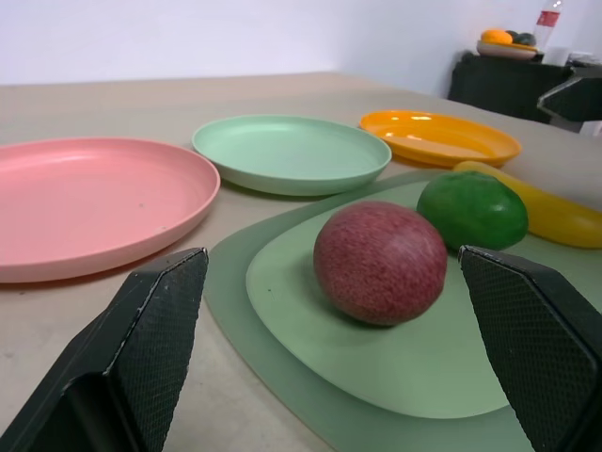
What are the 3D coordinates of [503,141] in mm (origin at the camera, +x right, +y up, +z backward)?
(241, 103, -434)

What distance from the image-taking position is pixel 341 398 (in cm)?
14.6

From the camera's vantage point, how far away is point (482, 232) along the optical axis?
0.215 meters

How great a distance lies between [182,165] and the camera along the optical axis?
299mm

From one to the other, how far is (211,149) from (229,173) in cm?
7.8

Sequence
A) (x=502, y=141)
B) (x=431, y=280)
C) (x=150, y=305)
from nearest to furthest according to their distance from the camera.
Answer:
(x=150, y=305)
(x=431, y=280)
(x=502, y=141)

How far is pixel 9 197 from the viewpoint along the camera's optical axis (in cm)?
26.5

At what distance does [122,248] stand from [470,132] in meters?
0.445

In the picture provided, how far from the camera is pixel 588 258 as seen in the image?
0.261 metres

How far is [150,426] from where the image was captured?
0.066 metres

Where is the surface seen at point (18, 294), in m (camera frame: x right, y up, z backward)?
(-0.147, -0.034, -0.190)

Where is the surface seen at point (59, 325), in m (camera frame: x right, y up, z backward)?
(-0.116, -0.047, -0.175)

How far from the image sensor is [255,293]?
7.65 inches

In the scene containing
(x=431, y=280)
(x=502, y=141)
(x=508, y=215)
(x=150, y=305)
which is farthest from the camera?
(x=502, y=141)

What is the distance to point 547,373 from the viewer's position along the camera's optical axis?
0.212 ft

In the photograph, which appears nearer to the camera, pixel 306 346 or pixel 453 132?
pixel 306 346

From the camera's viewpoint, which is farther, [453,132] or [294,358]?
[453,132]

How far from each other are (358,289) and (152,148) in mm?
242

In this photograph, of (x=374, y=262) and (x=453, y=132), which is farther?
(x=453, y=132)

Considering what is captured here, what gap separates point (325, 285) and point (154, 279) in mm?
102

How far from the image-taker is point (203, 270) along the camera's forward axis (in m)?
0.099

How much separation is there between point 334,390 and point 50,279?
14.7 centimetres

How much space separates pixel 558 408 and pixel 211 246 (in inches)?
7.82
